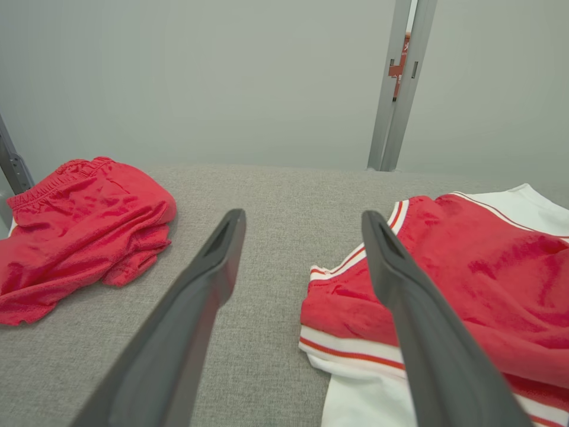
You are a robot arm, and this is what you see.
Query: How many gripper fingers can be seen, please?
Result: Two fingers
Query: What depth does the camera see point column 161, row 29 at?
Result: 59.1 cm
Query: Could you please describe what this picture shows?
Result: Two gripper fingers reach over a grey surface with a crumpled red piece of clothing on the left and a red and white garment on the right, in front of a pale wall and a metal post.
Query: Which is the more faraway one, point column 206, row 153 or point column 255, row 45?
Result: point column 206, row 153
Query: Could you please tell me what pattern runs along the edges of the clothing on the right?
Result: It has red and white stripes along its edges.
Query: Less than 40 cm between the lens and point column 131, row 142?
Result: no
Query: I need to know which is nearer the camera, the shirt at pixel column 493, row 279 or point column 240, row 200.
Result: the shirt at pixel column 493, row 279
